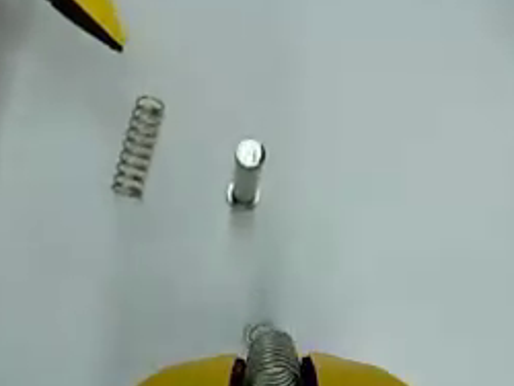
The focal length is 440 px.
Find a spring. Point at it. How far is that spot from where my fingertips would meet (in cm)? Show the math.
Where the fingertips would meet: at (269, 372), depth ~ 12.5 cm
Spring: at (147, 116), depth ~ 23.0 cm
Forward = object depth - fingertip depth = 23.0 - 12.5 = 10.5 cm
Right of the fingertips ~ -6.3 cm
Down from the fingertips ~ -9.3 cm
Total distance = sqrt(forward**2 + right**2 + down**2) = sqrt(10.5**2 + (-6.3)**2 + (-9.3)**2) = 15.4 cm
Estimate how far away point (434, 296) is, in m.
0.211
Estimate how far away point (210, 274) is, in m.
0.207
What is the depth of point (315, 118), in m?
0.241
